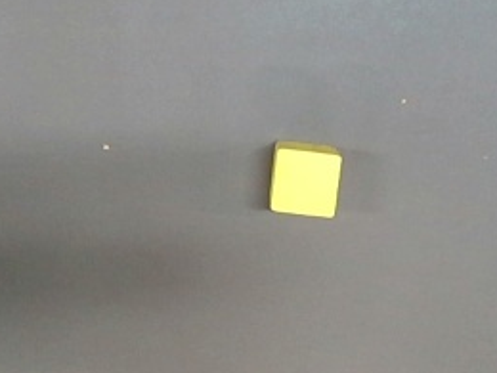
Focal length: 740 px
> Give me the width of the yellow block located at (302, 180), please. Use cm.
6 centimetres
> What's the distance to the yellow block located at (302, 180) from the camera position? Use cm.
57 centimetres
